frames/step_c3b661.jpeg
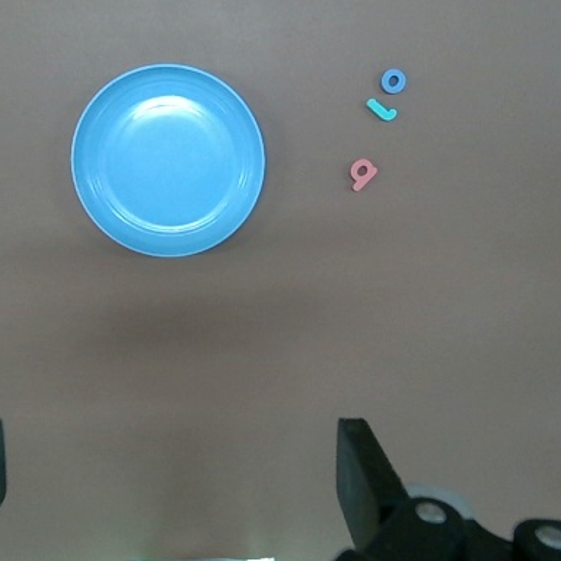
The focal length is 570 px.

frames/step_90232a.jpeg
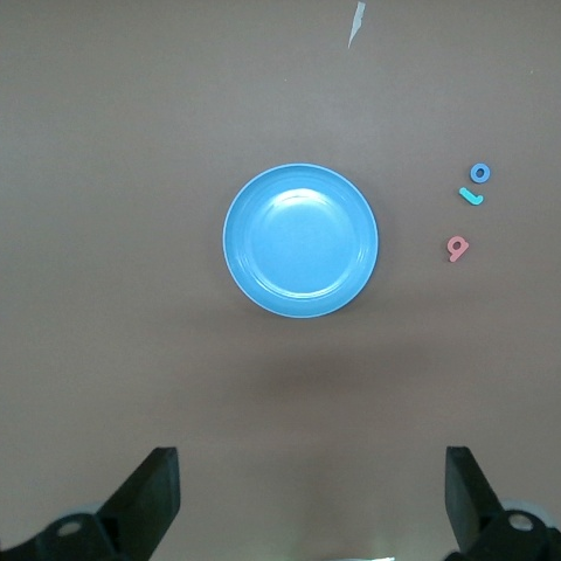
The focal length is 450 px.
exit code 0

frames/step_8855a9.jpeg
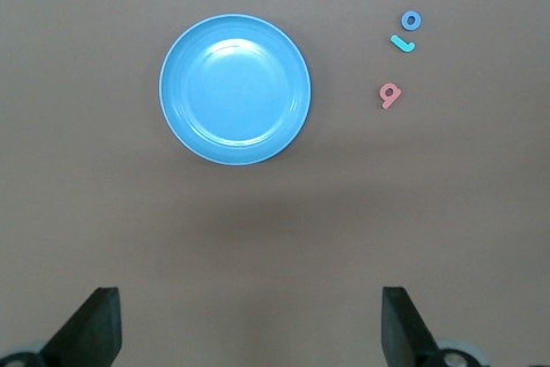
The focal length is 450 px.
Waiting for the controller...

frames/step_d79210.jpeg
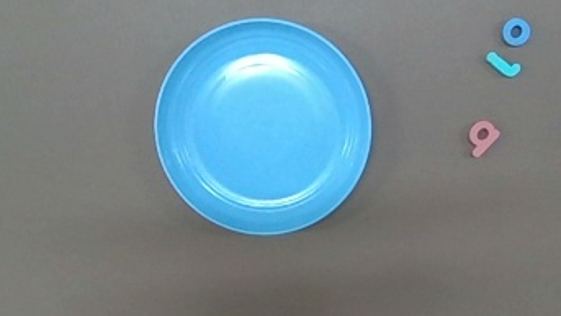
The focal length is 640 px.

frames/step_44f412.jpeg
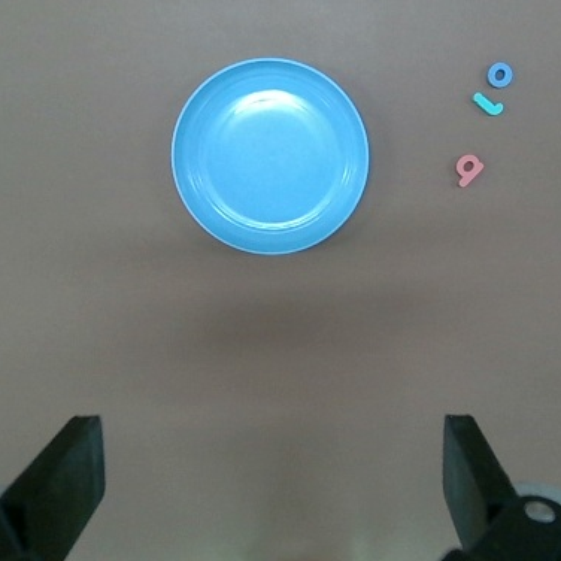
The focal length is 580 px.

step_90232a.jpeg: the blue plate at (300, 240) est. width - 19.8 cm
